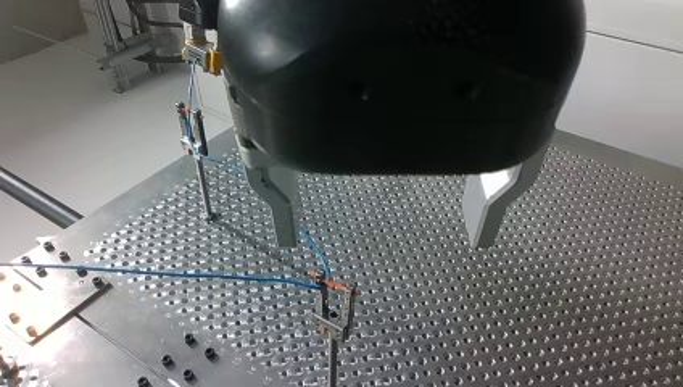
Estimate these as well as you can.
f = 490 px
<question>Is the tabletop located at (564, 307) or is point (28, 37) the farther one from the camera?</question>
<answer>point (28, 37)</answer>
<question>Not the pixel distance, the real one: how far is the tabletop located at (564, 307) from point (332, 220)? Measure in cm. Roughly is fine. Leave out the unit.</question>
<answer>31</answer>
<question>How far into the scene is point (129, 116), counting from the camera? Measure in cm. Roughly is fine. Leave out the unit.</question>
<answer>215</answer>
